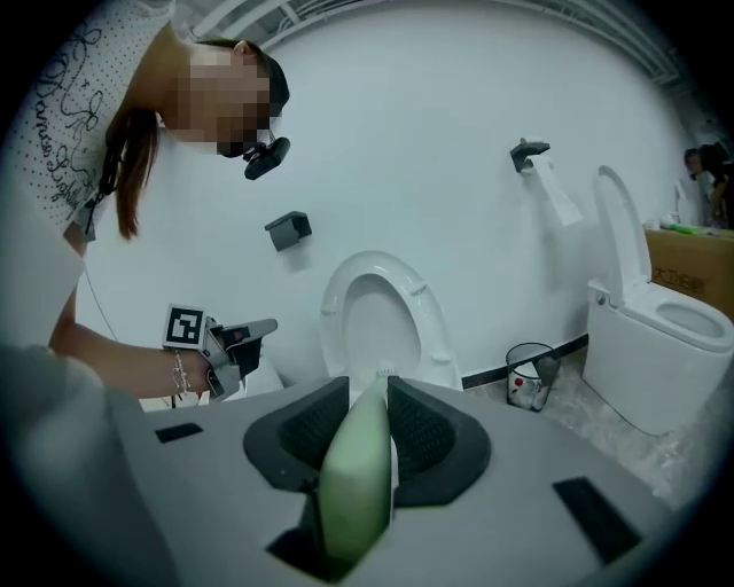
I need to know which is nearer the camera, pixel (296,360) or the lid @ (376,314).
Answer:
The lid @ (376,314)
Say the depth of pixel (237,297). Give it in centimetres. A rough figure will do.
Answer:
Approx. 93 cm
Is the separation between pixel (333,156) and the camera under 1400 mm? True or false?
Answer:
True
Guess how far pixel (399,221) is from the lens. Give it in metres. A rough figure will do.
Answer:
Approx. 0.67 m
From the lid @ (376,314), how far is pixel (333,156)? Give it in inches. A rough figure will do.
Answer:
Approx. 28 in
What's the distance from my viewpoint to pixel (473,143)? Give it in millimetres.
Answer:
Approx. 525 mm
